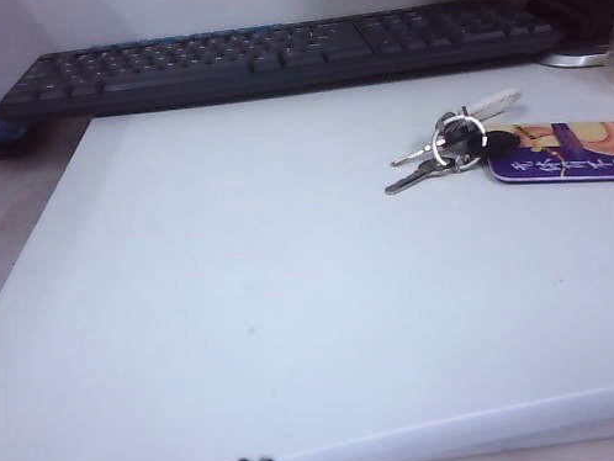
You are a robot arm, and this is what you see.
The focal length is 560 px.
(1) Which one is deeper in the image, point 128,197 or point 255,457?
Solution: point 128,197
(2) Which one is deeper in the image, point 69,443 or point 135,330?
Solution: point 135,330
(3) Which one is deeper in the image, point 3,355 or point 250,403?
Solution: point 3,355
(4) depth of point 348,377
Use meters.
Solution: 0.214
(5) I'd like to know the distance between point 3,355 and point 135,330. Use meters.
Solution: 0.055
